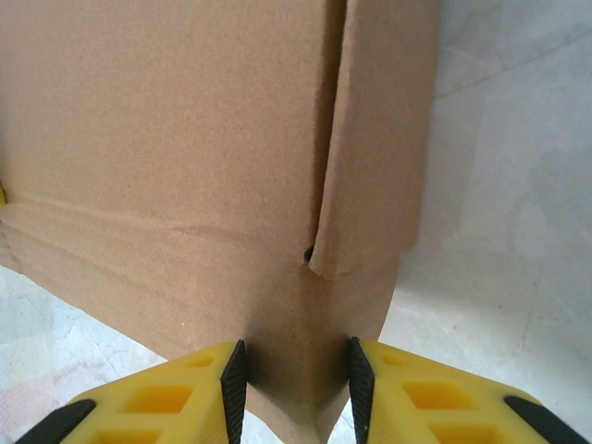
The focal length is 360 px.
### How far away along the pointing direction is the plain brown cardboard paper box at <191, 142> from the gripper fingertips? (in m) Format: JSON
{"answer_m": 0.029}

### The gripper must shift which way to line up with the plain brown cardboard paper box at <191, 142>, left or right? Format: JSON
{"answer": "left"}

